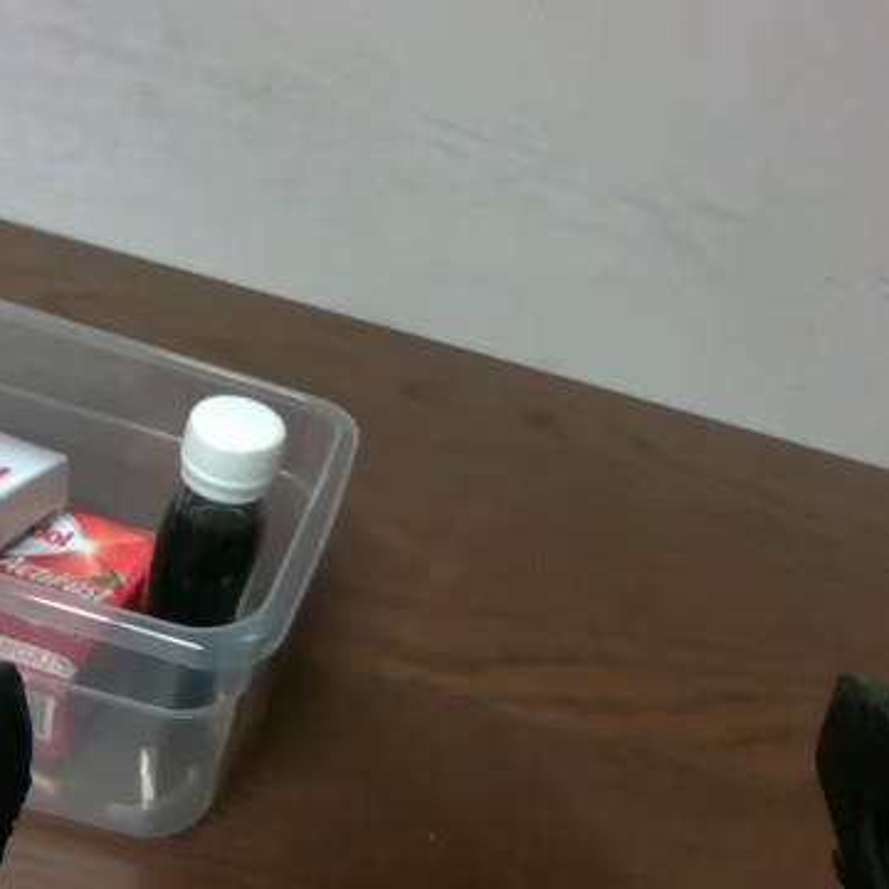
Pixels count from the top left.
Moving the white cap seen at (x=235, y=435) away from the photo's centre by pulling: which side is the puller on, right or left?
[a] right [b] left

[b] left

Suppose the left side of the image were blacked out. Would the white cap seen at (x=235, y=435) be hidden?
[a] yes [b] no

[a] yes

